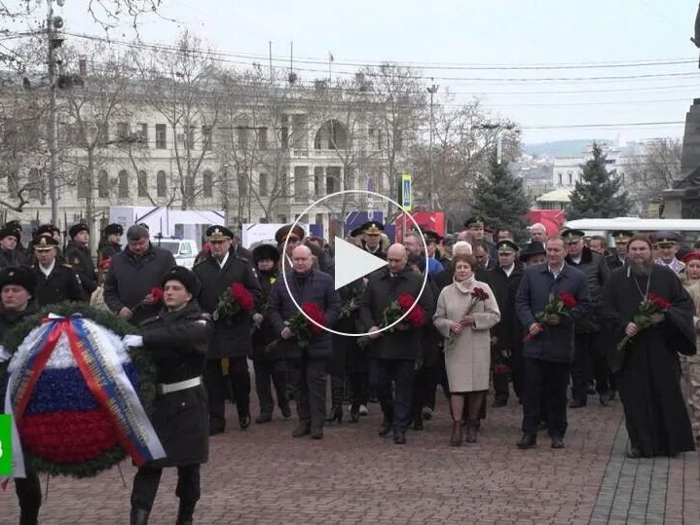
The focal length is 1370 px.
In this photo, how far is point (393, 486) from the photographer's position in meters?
10.1

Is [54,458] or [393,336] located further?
[393,336]

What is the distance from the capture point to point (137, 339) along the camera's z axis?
7.26m

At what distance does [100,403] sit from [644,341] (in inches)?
237

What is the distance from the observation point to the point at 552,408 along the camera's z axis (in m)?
12.2

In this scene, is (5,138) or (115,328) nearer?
(115,328)

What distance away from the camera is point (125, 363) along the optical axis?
722 centimetres

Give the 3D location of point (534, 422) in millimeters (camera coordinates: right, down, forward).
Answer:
(1640, 1415, 12095)

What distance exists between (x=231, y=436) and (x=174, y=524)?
4110 millimetres

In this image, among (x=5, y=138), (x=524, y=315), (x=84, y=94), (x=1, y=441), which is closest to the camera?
(x=1, y=441)

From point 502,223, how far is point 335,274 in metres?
46.8

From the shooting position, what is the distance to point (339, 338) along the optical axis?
13774 millimetres

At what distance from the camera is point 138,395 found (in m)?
7.25

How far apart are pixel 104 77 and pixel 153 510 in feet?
174

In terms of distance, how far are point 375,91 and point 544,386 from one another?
6416 centimetres

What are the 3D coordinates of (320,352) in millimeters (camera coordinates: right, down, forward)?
(-274, 841, 12814)

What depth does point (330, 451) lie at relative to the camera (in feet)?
39.1

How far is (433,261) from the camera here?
15.6 meters

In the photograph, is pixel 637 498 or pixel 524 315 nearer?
pixel 637 498

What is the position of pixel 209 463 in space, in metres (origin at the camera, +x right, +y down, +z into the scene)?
(-1.15, 1.64, 11.16)

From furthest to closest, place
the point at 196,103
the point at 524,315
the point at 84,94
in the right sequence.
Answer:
the point at 196,103, the point at 84,94, the point at 524,315

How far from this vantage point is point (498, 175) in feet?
201

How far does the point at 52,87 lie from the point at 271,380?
33.8ft
